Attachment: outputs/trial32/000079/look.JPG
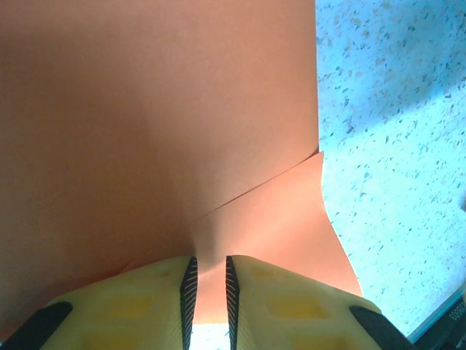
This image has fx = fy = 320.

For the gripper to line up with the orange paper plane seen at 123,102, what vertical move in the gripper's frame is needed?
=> Aligning the fingers with the orange paper plane seen at 123,102, as seen in the wrist camera, takes a vertical move of 5.2 centimetres up.
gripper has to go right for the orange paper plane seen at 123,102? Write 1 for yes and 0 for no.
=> 0
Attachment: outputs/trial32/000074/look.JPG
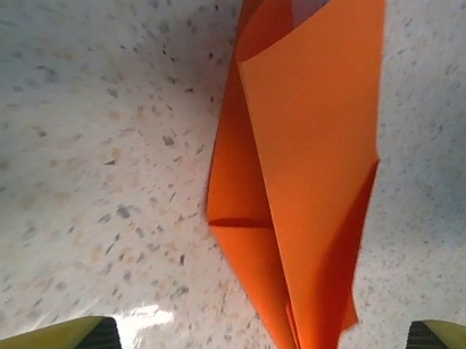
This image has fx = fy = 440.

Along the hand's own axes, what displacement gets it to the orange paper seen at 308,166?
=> The move that takes the tool tip to the orange paper seen at 308,166, in its own frame, is 1.4 centimetres to the right, 1.0 centimetres up and 6.3 centimetres forward.
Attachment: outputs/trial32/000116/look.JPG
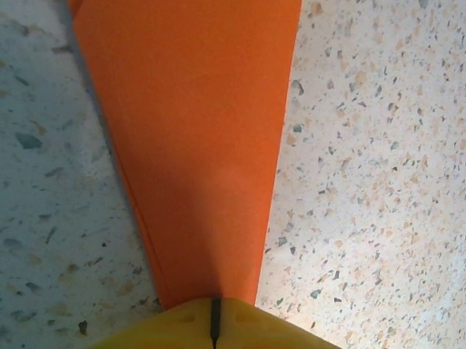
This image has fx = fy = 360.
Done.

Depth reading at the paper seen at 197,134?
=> The camera sees the paper seen at 197,134 at a depth of 7.7 centimetres.
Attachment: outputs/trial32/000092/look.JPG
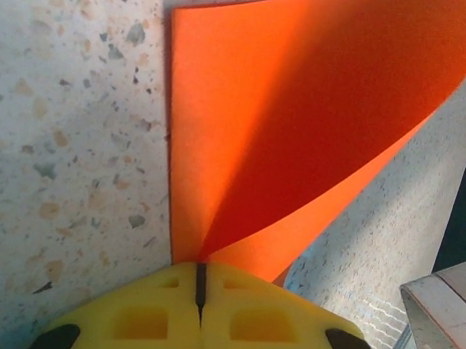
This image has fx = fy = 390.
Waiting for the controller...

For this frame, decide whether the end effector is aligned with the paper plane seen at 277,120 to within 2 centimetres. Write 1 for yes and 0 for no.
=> 0
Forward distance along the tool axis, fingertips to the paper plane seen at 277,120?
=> The forward offset of the paper plane seen at 277,120 from the gripper's fingertips along the gripper's axis is 1.8 centimetres.
